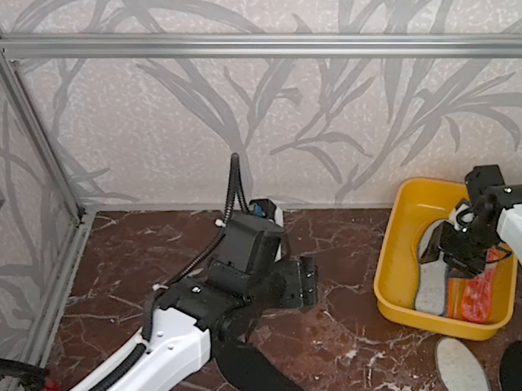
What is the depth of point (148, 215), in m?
1.219
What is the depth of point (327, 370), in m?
0.983
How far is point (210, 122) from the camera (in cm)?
110.0
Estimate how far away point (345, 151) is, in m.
1.163
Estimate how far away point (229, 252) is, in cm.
62.6
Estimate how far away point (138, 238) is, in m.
1.184
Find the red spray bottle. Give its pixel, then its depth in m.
(0, 368), 0.801 m
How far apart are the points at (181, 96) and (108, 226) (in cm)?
33.9
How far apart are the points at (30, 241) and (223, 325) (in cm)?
71.7
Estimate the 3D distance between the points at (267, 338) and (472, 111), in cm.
58.7
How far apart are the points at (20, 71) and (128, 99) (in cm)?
18.5
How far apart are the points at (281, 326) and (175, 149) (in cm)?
43.0
